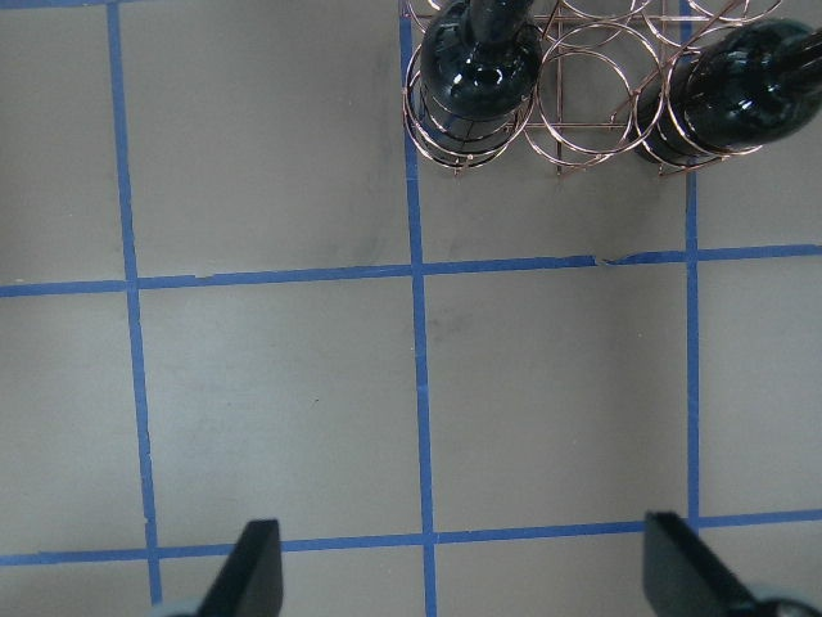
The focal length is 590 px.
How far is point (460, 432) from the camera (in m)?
0.523
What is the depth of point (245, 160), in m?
0.502
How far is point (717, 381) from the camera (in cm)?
52.4
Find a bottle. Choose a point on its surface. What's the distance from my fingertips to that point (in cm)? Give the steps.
Where the fingertips would meet: pixel (459, 528), depth ≈ 16.0 cm
Bottle: pixel (749, 90), depth ≈ 33.7 cm
Forward = object depth - fingertip depth = 33.7 - 16.0 = 17.7 cm
Right of the fingertips ≈ 17.8 cm
Down from the fingertips ≈ -18.2 cm
Total distance = sqrt(forward^2 + right^2 + down^2) = sqrt(17.7^2 + 17.8^2 + (-18.2)^2) = 31.0 cm
